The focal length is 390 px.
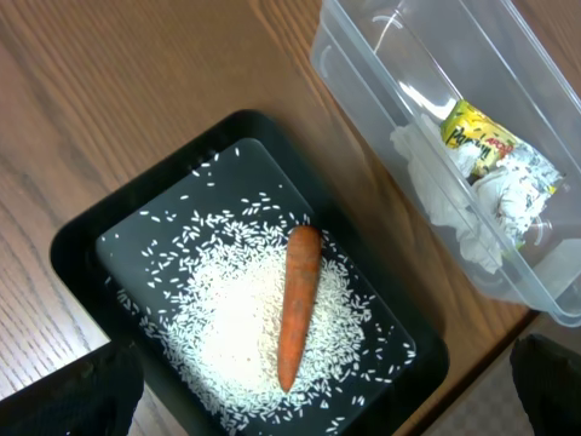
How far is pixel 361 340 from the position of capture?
336 millimetres

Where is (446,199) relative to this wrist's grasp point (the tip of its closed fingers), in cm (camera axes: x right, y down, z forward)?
(11.4, -4.9, 20.3)

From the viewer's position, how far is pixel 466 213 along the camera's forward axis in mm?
283

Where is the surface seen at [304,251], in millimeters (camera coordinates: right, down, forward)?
(12, 26, 313)

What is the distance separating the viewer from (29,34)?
329mm

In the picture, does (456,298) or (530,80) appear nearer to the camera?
(530,80)

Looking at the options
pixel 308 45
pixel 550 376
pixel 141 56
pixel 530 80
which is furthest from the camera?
pixel 308 45

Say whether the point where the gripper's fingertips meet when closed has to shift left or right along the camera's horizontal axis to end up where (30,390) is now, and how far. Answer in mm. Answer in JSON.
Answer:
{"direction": "left", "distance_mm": 52}

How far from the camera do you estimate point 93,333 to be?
0.31 m

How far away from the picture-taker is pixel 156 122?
13.19 inches

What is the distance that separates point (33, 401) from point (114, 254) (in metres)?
0.27

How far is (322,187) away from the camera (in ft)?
1.10

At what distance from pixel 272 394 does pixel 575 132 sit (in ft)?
1.08

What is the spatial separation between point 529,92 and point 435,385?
263 mm

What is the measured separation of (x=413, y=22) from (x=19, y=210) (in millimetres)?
376

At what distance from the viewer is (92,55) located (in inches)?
13.16

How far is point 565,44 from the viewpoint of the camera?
1.360ft

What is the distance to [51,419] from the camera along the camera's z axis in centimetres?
7.1

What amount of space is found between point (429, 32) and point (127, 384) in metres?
0.38

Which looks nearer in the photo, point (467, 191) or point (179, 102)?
point (467, 191)

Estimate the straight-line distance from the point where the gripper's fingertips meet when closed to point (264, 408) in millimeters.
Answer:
256

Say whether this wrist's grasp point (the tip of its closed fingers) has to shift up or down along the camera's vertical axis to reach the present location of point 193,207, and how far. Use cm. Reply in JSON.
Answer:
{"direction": "up", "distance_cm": 4.2}

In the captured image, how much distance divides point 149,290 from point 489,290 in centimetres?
29.0

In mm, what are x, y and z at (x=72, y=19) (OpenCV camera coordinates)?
(-177, -162, 335)

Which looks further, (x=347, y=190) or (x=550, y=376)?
(x=347, y=190)

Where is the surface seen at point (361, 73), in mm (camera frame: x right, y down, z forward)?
(53, -107, 288)

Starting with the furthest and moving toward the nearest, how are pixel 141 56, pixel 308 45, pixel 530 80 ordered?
1. pixel 308 45
2. pixel 141 56
3. pixel 530 80
